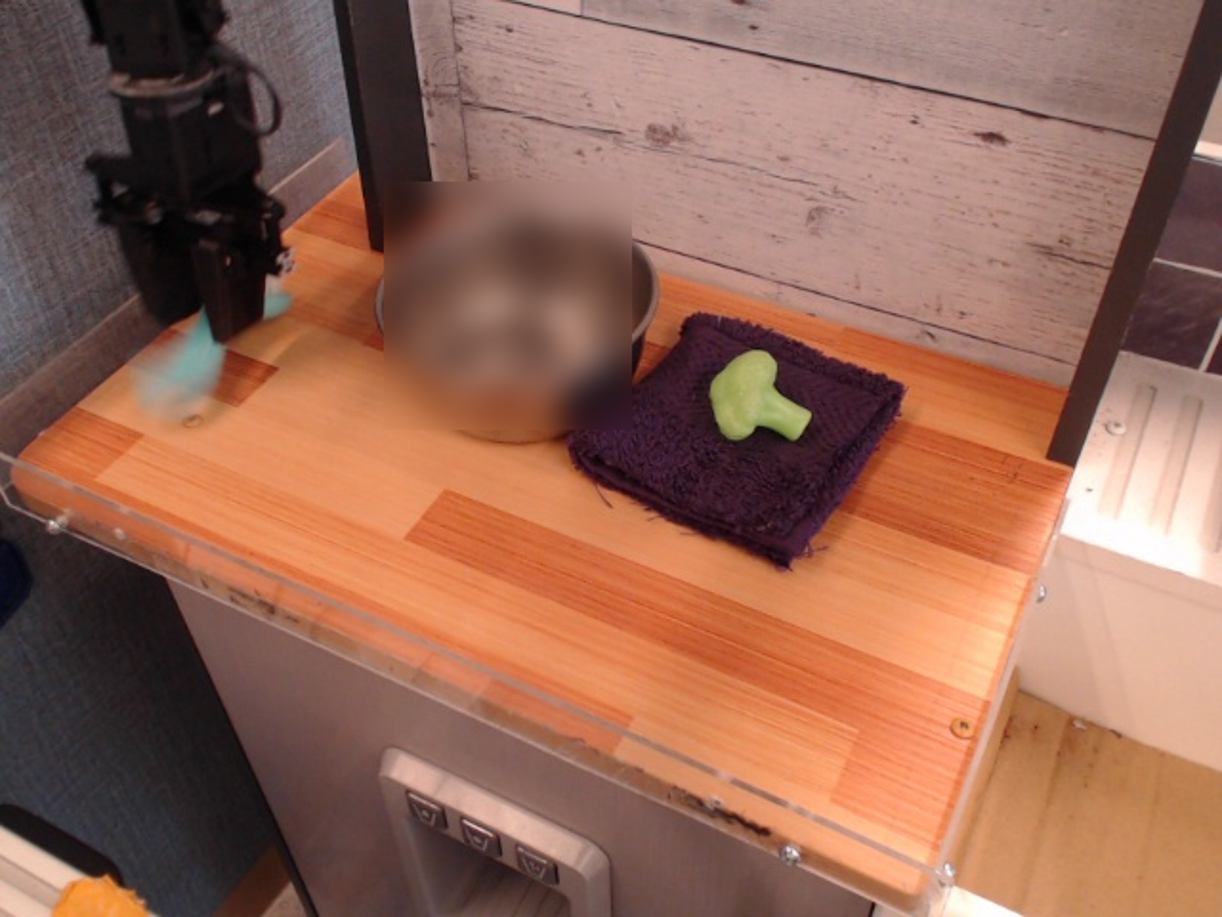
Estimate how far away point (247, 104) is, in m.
0.48
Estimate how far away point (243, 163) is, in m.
0.48
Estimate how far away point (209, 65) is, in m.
0.46
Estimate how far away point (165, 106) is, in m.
0.44
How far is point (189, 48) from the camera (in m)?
0.44
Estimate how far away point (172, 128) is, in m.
0.45
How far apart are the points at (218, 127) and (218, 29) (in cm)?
3.7
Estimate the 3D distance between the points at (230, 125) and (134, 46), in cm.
4.9
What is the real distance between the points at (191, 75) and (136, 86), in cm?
2.1
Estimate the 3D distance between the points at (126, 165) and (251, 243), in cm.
6.8
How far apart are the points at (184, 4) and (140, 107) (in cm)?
4.3
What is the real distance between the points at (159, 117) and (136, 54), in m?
0.02
